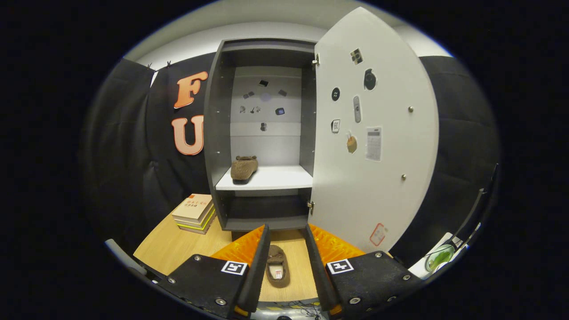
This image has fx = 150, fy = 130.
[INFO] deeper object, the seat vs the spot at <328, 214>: Not found
[INFO] can see the white shelf: Yes
[INFO] the spot at <276, 103>-the spot at <214, 66> closer to camera: The spot at <214, 66>
[INFO] range to the spot at <249, 136>: 0.660 metres
